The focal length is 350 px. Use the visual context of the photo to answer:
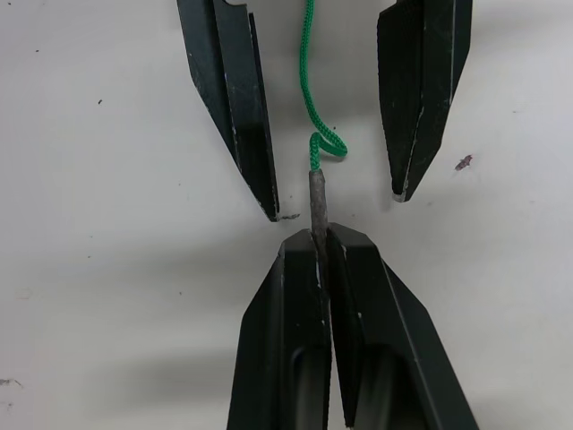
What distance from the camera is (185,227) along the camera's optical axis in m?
0.11

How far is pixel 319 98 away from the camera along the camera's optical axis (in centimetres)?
11.0

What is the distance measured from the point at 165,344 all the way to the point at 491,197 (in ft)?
0.37

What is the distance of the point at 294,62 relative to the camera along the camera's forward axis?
0.11 meters

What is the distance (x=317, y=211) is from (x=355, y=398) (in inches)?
1.87

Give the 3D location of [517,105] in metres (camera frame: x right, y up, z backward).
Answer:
(0.075, 0.035, -0.112)

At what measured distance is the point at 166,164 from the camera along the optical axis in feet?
0.35

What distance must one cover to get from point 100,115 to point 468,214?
119 millimetres

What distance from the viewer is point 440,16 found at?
7.9cm

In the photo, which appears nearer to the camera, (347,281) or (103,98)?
(347,281)

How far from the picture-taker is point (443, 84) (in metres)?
0.08

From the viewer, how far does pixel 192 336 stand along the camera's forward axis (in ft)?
0.34

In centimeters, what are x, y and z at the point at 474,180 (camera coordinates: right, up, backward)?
(6.0, 1.0, -11.1)

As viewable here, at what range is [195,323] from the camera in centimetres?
10.5

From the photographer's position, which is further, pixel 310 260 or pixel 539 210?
pixel 539 210

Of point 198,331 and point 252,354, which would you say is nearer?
point 252,354

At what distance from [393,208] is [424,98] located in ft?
0.12

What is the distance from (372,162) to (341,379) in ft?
0.21

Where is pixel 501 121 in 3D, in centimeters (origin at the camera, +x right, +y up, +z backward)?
(7.0, 3.0, -11.2)

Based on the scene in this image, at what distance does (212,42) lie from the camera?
7.5 centimetres
